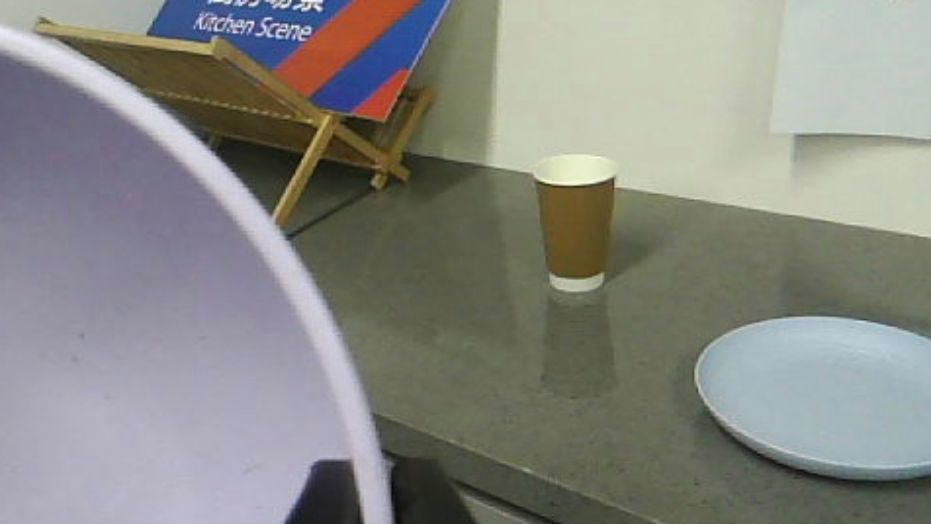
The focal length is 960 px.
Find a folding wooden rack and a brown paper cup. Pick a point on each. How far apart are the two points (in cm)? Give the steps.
Folding wooden rack: pixel (210, 83), depth ≈ 126.1 cm
Brown paper cup: pixel (574, 182), depth ≈ 97.7 cm
Difference across the image ≈ 44.8 cm
Depth difference = 126.1 - 97.7 = 28.4 cm
Total distance = sqrt(difference across the image^2 + depth difference^2) = sqrt(44.8^2 + 28.4^2) = 53.0 cm
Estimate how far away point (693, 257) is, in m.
1.09
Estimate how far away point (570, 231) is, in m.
1.01
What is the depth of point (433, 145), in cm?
149.8
